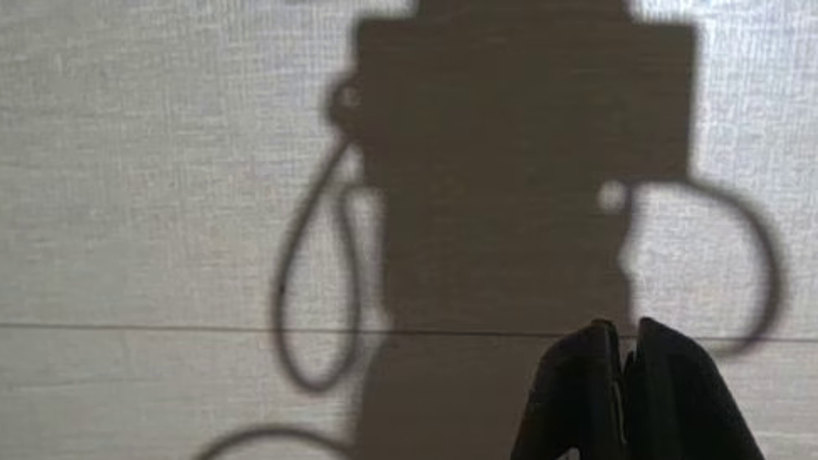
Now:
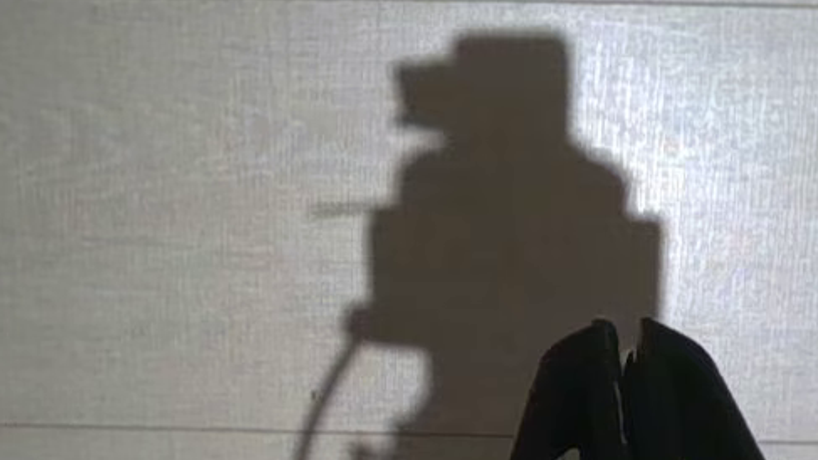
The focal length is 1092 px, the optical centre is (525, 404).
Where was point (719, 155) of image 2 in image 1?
[760, 2]
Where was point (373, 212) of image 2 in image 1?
[344, 76]
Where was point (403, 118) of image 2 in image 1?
out of view
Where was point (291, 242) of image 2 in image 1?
[247, 112]
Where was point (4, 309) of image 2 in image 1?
out of view
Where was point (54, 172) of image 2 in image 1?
out of view
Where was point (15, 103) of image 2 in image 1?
out of view
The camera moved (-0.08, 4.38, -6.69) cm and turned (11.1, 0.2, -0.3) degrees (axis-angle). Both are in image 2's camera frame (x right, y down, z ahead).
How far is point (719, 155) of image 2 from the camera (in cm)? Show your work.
Same point in image 1: (760, 2)
Lens distortion: small
Corrected for the turn = (760, 2) rotated by (-11.1, -0.2, 0.3) degrees = (746, 230)
Disparity in y = 230 - 155 = 75 px
Pixels from centre = 230 - 404 = -174 px
Depth = (focal length * move down - pixels from centre * move ahead) / disparity = (1092 * 4.38 - (-174) * (-6.69)) / 75 = (4782.96 - 1164.06) / 75 = 3618.9 / 75 = 48.3 cm
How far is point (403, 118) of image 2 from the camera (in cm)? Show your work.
Same point in image 1: out of view, so can't triangulate
Depth ≈ 48.8 cm
